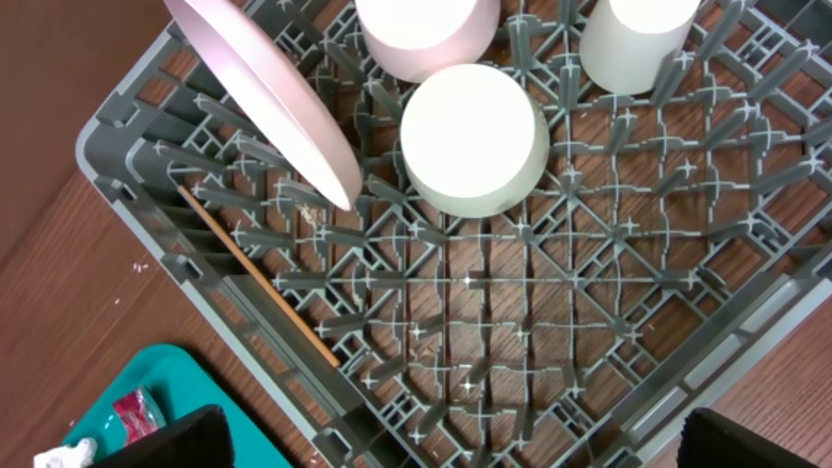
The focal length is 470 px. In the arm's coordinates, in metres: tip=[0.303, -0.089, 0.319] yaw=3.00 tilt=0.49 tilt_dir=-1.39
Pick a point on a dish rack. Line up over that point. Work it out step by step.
Dish rack: pixel (534, 329)
Going straight down, the gripper lands at: (518, 311)
Error right in the image: about 0.014 m
Error up in the image: about -0.014 m
Image right, in the arm's axes = (cos(yaw), sin(yaw)) = (cos(3.00), sin(3.00)) = (-0.990, 0.141)
Image up, in the arm's axes = (-sin(yaw), cos(yaw)) = (-0.141, -0.990)
Move = error right * image right + error up * image up = 0.014 * (-0.990, 0.141) + (-0.014) * (-0.141, -0.990) = (-0.012, 0.016) m
New position = tip + move = (0.303, -0.089) + (-0.012, 0.016) = (0.291, -0.073) m
Distance to move = sqrt((-0.012)^2 + 0.016^2) = 0.02000 m
Lined up to begin with (within 0.02 m)? 0.02000 >= 0.02, so no
